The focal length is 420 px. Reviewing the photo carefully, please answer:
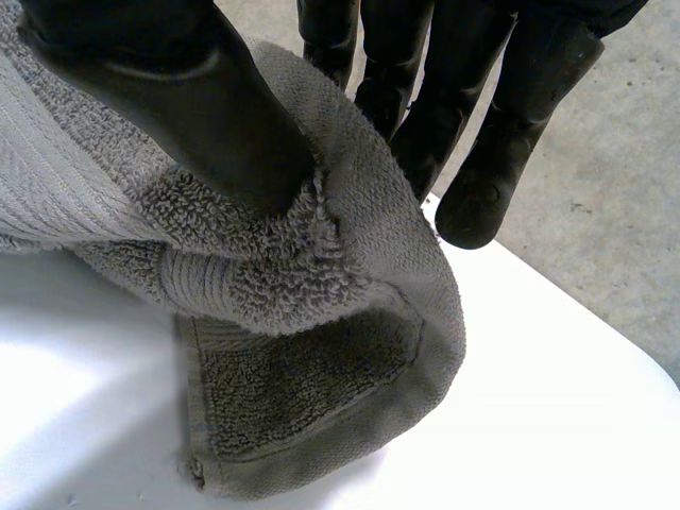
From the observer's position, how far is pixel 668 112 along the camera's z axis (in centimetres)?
51.7

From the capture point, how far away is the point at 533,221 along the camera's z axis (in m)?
0.616

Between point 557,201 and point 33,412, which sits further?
point 557,201

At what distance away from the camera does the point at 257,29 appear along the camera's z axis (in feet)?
2.394

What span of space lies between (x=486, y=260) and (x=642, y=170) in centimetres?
23.5

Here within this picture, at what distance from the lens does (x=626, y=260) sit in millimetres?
577

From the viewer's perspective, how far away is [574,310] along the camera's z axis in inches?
22.69

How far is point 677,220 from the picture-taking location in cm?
54.1

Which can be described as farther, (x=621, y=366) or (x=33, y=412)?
(x=621, y=366)

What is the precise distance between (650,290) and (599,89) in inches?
11.12

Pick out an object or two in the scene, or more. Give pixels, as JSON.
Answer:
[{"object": "folded hem", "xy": [323, 451]}]

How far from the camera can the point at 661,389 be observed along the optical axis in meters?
0.495

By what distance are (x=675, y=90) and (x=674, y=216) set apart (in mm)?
157

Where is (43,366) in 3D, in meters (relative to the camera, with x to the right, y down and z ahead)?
(-0.110, 0.043, 0.156)

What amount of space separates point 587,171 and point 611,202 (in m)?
0.053

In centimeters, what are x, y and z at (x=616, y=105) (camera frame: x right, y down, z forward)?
(36.5, -19.0, 53.9)

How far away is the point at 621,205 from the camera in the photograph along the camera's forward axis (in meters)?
0.564
